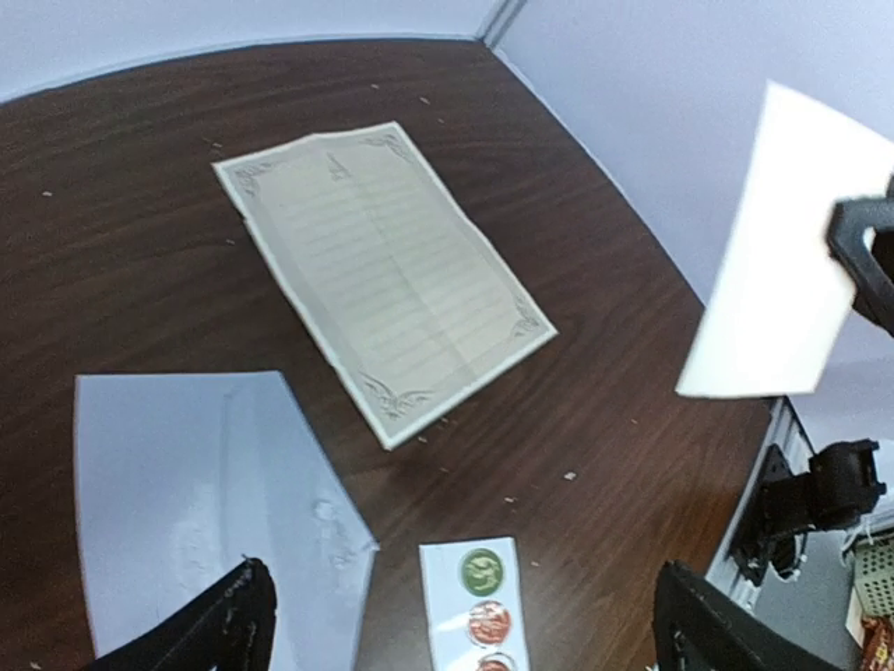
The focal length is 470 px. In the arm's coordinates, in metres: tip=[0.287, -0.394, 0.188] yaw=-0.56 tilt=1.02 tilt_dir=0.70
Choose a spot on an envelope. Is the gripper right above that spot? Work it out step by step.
Envelope: pixel (203, 471)
Spot straight below the gripper: (316, 586)
Error right in the image ~ -0.073 m
Error up in the image ~ 0.054 m
Image right, in the arm's axes = (cos(yaw), sin(yaw)) = (cos(-0.56), sin(-0.56)) = (0.847, -0.531)
Image up, in the arm's axes = (-sin(yaw), cos(yaw)) = (0.531, 0.847)
Move = error right * image right + error up * image up = -0.073 * (0.847, -0.531) + 0.054 * (0.531, 0.847) = (-0.033, 0.085) m
Target = tip + move = (0.287, -0.394) + (-0.033, 0.085) = (0.254, -0.309) m
Distance to move = sqrt((-0.033)**2 + 0.085**2) = 0.091 m
Lined up (within 0.02 m)? 0.091 >= 0.02, so no
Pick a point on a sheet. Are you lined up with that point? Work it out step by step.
Sheet: pixel (416, 313)
Spot straight below the gripper: (316, 586)
Error right in the image ~ 0.049 m
Error up in the image ~ 0.193 m
Image right, in the arm's axes = (cos(yaw), sin(yaw)) = (cos(-0.56), sin(-0.56)) = (0.847, -0.531)
Image up, in the arm's axes = (-sin(yaw), cos(yaw)) = (0.531, 0.847)
Move = error right * image right + error up * image up = 0.049 * (0.847, -0.531) + 0.193 * (0.531, 0.847) = (0.144, 0.137) m
Target = tip + move = (0.287, -0.394) + (0.144, 0.137) = (0.431, -0.257) m
Distance to move = sqrt(0.144**2 + 0.137**2) = 0.199 m
Lined up (within 0.02 m)? 0.199 >= 0.02, so no
